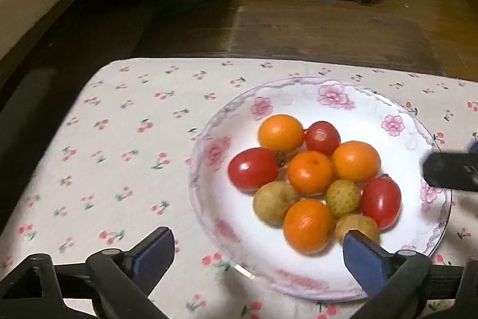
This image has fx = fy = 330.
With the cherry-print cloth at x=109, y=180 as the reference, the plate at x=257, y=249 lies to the right in the picture.
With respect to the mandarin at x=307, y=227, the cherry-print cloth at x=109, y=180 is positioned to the left in the frame.
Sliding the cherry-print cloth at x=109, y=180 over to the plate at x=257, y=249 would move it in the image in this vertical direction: down.
